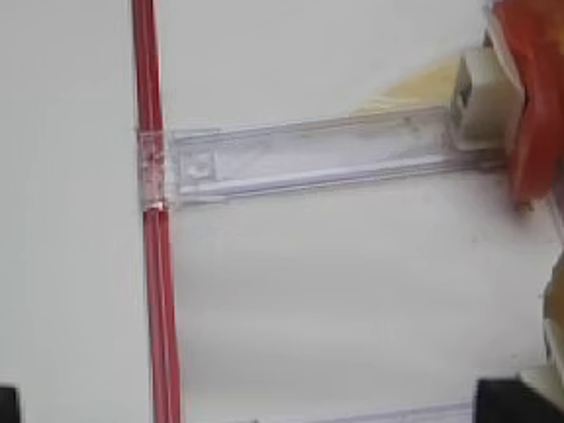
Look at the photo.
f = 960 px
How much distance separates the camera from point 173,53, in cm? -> Approximately 44.5 centimeters
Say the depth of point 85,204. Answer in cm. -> Approximately 39.9 centimeters
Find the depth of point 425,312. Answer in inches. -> Approximately 14.4 inches
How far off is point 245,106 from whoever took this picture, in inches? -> Approximately 16.7 inches
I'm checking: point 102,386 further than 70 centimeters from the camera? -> No
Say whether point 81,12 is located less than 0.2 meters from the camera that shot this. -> No
